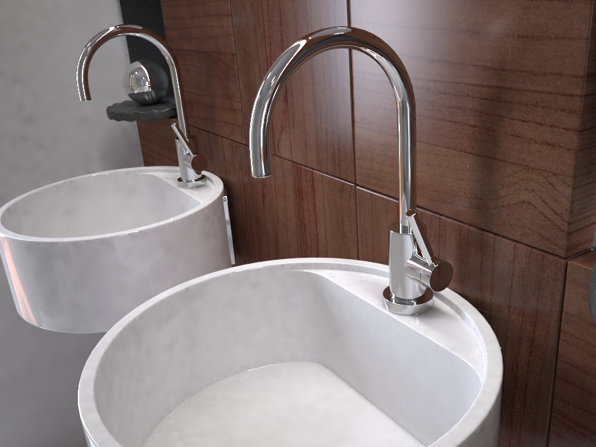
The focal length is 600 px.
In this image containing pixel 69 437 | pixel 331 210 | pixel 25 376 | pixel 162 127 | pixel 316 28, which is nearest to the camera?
pixel 316 28

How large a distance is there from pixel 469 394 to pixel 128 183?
3.07ft

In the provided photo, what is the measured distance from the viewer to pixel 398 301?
2.18 ft

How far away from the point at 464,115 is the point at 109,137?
1.15 metres

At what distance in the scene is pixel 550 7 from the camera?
0.50 m

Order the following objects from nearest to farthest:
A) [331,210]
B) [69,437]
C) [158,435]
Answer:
[158,435] < [331,210] < [69,437]

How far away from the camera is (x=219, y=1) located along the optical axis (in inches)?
39.1

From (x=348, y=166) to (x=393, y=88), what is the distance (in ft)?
0.72

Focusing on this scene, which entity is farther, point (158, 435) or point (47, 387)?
point (47, 387)

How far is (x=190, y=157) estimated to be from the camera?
3.69ft

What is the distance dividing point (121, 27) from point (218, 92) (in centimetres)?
20

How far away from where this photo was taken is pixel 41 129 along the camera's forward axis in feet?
4.76

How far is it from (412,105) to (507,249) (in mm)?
174

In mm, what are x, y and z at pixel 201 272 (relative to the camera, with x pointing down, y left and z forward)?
(85, 168, 1038)

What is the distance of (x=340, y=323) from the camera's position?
30.0 inches

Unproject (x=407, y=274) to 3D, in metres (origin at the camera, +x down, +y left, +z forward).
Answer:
(0.06, -0.12, 0.65)

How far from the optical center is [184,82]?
122cm

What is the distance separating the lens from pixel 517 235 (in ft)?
1.92

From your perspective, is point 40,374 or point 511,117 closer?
point 511,117

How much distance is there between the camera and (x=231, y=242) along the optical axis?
1133 mm

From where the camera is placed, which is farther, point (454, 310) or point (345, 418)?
point (345, 418)

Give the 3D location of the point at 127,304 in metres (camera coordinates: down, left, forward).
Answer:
(0.13, 0.28, 0.97)

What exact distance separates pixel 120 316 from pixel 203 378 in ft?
0.82
